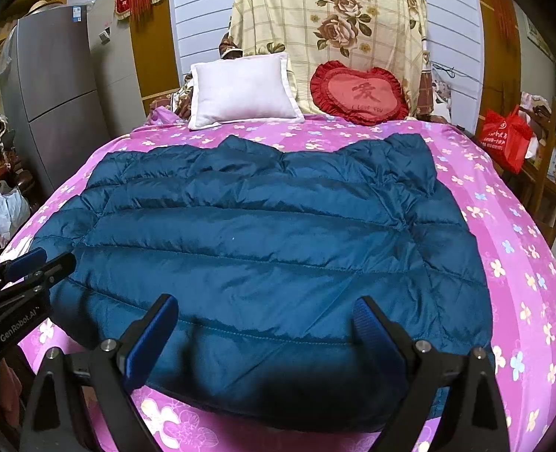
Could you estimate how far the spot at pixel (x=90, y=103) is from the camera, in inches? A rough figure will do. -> 35 inches
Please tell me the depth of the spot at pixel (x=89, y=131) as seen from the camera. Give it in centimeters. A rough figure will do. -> 95 centimeters
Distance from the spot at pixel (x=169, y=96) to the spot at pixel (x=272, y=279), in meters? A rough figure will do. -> 1.11 meters
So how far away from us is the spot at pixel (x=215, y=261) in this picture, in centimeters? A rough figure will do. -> 16 centimeters
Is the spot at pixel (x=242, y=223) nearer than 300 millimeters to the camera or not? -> yes
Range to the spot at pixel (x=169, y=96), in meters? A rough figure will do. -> 0.88 meters
